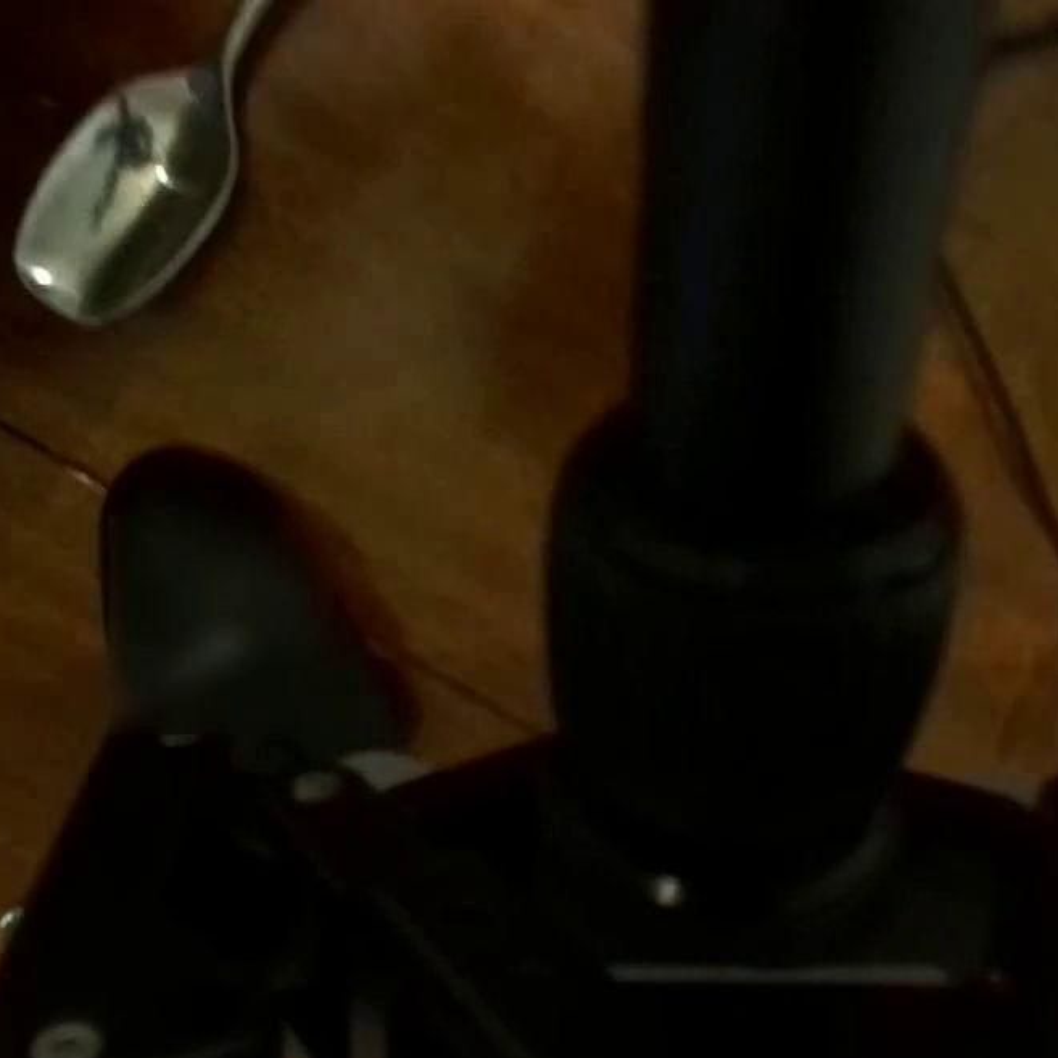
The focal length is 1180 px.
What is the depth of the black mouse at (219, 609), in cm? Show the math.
Actual size ≈ 5.9 cm
Edges: (103, 632), (332, 588)
Apparent size = √((332 − 103)² + (632 − 588)²) = 233 px
Depth = focal length × actual size ÷ apparent size = 1180 × 5.9 ÷ 233 = 29.9 cm
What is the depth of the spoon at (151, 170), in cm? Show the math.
Actual size ≈ 7.2 cm
Edges: (44, 303), (241, 60)
Apparent size = √((241 − 44)² + (303 − 60)²) = 313 px
Depth = focal length × actual size ÷ apparent size = 1180 × 7.2 ÷ 313 = 27.1 cm
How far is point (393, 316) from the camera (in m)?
0.284
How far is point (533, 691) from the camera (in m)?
0.306
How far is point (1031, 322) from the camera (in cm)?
26.2
